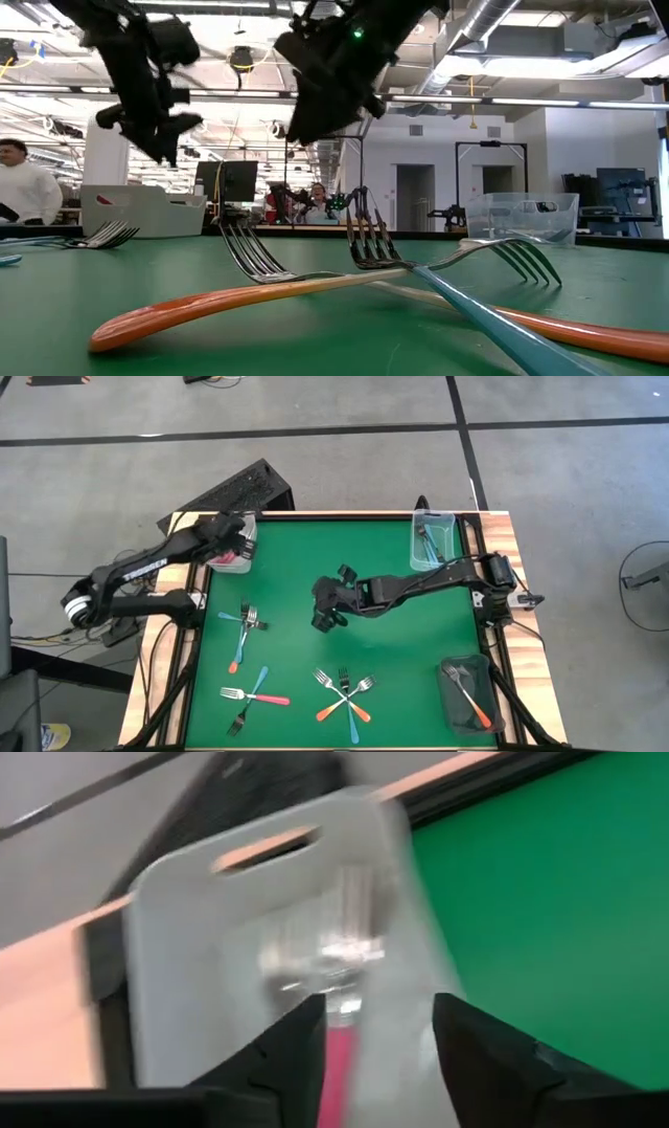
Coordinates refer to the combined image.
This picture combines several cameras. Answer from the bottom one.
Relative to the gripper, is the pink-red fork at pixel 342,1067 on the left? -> Yes
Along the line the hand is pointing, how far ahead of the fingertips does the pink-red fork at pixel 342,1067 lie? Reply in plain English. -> The gripper's remaining advance to be level with the pink-red fork at pixel 342,1067 is 9.4 cm.
